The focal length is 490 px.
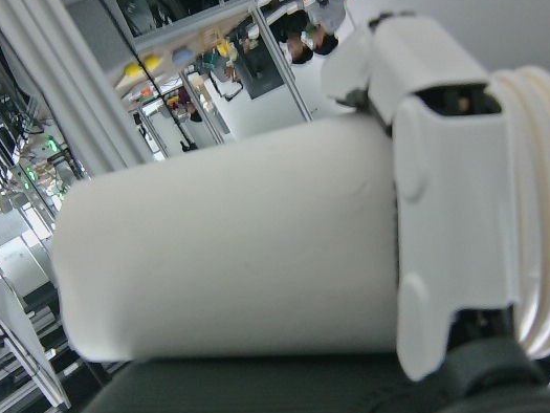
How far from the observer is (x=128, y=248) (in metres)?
0.120

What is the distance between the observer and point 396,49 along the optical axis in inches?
3.90

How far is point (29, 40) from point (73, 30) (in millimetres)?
39

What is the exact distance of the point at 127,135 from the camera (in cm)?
47.7

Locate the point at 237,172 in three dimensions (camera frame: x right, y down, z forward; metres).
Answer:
(-0.009, -0.008, 0.117)

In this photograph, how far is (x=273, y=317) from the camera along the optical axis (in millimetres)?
112

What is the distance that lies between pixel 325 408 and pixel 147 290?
0.162 ft

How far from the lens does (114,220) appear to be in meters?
0.123

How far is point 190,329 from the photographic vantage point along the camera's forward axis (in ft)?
0.386

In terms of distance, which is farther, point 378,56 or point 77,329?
point 77,329

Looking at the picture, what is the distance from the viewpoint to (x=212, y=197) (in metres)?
0.116

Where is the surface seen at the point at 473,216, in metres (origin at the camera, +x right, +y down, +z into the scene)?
(0.034, 0.002, 0.082)

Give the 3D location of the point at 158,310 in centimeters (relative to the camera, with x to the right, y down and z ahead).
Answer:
(-2.8, 2.5, 11.7)

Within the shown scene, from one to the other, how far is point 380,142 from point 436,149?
2.5cm

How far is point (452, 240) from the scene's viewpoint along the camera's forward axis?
0.084m

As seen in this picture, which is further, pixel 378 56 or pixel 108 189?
pixel 108 189

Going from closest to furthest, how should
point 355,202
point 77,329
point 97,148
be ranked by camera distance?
point 355,202
point 77,329
point 97,148

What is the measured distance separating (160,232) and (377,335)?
2.23 inches

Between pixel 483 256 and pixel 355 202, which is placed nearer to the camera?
pixel 483 256

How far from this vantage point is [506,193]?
82 mm

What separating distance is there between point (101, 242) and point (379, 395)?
7.6cm

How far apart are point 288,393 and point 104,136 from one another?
40.8 cm

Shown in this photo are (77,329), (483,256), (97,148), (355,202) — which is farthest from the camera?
(97,148)
